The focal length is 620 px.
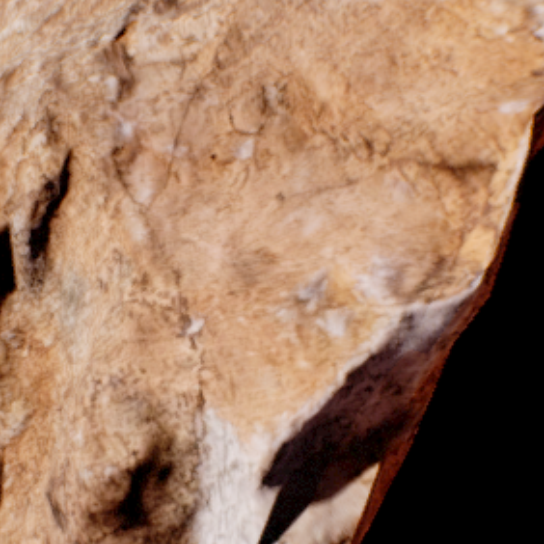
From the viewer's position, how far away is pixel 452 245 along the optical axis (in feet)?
45.1

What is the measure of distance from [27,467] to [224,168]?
9.76m

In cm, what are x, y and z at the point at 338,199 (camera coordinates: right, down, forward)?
(149, -161, 1555)

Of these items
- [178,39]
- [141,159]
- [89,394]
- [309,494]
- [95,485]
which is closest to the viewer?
[309,494]

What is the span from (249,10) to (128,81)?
407 centimetres

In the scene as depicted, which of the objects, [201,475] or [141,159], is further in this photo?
[141,159]

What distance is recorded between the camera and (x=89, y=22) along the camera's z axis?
22.5 m

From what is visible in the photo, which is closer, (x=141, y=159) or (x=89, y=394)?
(x=89, y=394)

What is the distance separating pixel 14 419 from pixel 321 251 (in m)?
9.74

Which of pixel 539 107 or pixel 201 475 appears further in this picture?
pixel 539 107

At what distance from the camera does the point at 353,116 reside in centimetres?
1660

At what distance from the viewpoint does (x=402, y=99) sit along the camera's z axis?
637 inches

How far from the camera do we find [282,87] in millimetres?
17898

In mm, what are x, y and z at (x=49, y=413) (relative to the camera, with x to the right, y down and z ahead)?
(-6139, 3897, 15965)

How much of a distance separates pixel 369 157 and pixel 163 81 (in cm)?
692

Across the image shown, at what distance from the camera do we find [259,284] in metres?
13.6

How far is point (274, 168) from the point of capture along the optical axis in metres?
16.9

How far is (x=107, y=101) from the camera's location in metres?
18.4

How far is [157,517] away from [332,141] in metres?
10.2

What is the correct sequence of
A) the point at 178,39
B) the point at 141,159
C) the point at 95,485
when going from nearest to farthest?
the point at 95,485, the point at 141,159, the point at 178,39

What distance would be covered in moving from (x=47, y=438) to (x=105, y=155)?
8.00 metres

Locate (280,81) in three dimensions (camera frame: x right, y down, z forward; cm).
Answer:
(10, -501, 1795)

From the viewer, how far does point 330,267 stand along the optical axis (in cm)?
1359
